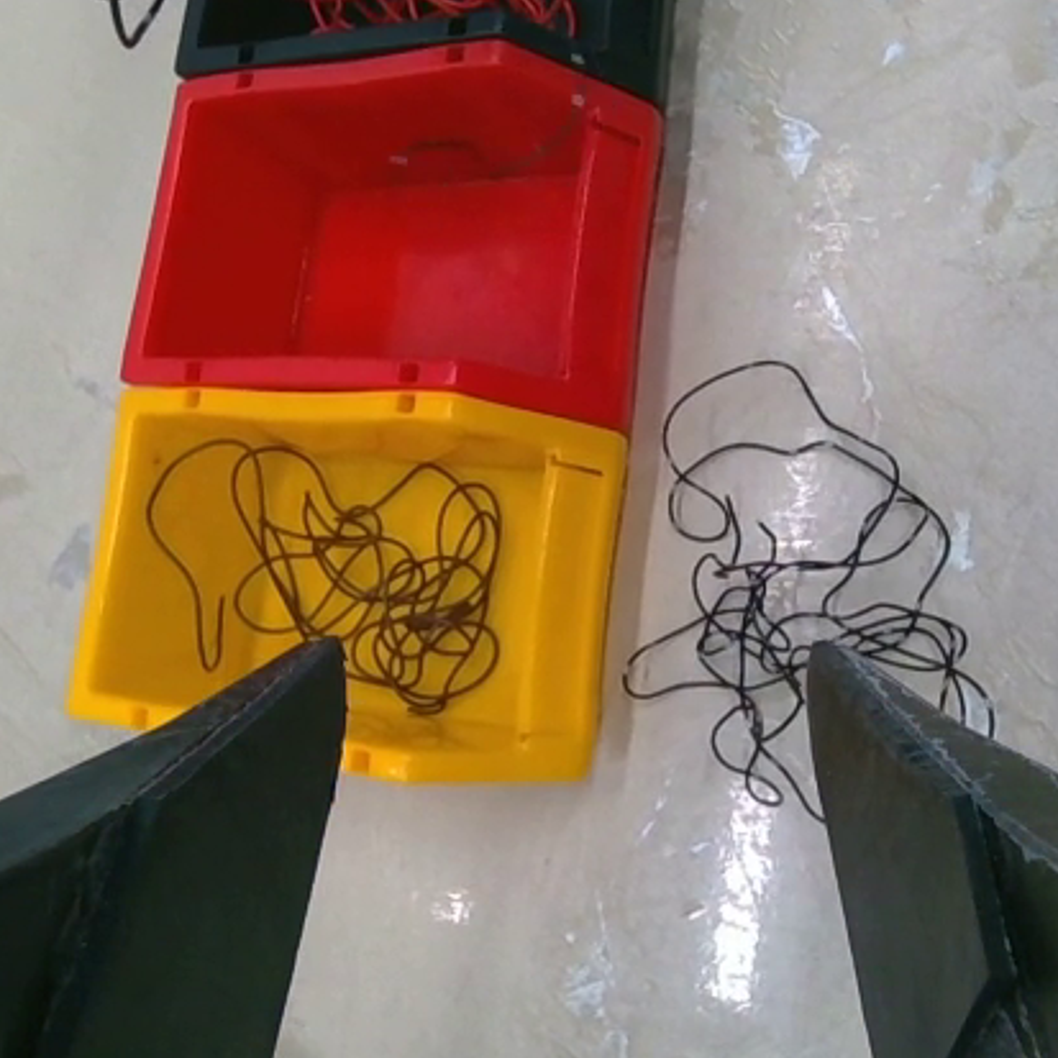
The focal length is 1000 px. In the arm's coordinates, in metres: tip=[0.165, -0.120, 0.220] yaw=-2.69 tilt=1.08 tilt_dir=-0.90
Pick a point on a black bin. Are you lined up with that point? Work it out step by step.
Black bin: pixel (244, 21)
Spot straight below the gripper: (824, 685)
Error right in the image ≈ -0.207 m
Error up in the image ≈ 0.257 m
Image right, in the arm's axes = (cos(yaw), sin(yaw)) = (cos(-2.69), sin(-2.69)) = (-0.900, -0.436)
Image up, in the arm's axes = (-sin(yaw), cos(yaw)) = (0.436, -0.900)
Move = error right × image right + error up × image up = -0.207 × (-0.900, -0.436) + 0.257 × (0.436, -0.900) = (0.298, -0.141) m
Goal = tip + move = (0.165, -0.120) + (0.298, -0.141) = (0.463, -0.261) m
Length of the move = √(0.298² + (-0.141)²) = 0.330 m
Lined up (within 0.02 m)? 0.330 ≥ 0.02, so no
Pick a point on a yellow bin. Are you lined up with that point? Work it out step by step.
Yellow bin: pixel (165, 641)
Spot straight below the gripper: (824, 685)
Error right in the image ≈ -0.231 m
Error up in the image ≈ 0.014 m
Image right, in the arm's axes = (cos(yaw), sin(yaw)) = (cos(-2.69), sin(-2.69)) = (-0.900, -0.436)
Image up, in the arm's axes = (-sin(yaw), cos(yaw)) = (0.436, -0.900)
Move = error right × image right + error up × image up = -0.231 × (-0.900, -0.436) + 0.014 × (0.436, -0.900) = (0.214, 0.088) m
Goal = tip + move = (0.165, -0.120) + (0.214, 0.088) = (0.379, -0.032) m
Length of the move = √(0.214² + 0.088²) = 0.231 m
Lined up (within 0.02 m)? 0.231 ≥ 0.02, so no
